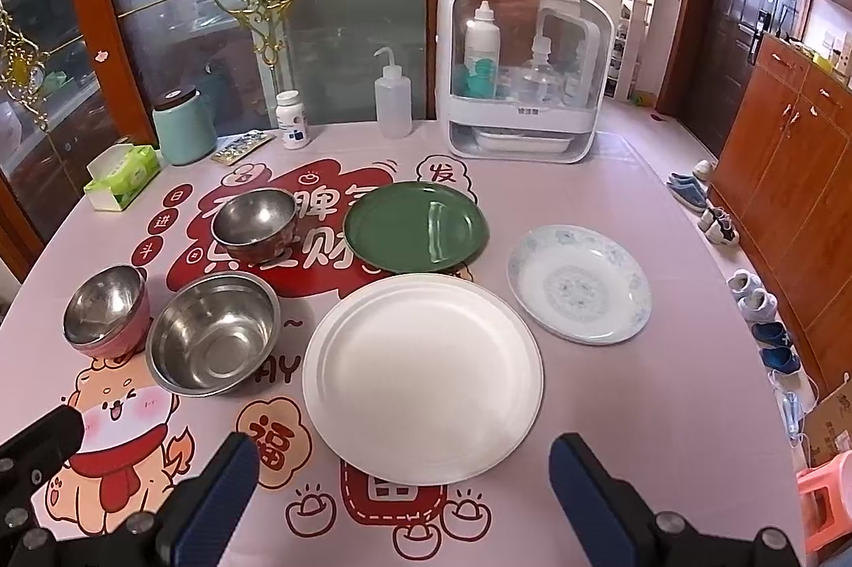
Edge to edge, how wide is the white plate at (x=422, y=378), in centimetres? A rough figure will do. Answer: 23
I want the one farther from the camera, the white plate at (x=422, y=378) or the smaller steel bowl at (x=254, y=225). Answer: smaller steel bowl
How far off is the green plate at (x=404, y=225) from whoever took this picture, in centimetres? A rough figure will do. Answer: 52
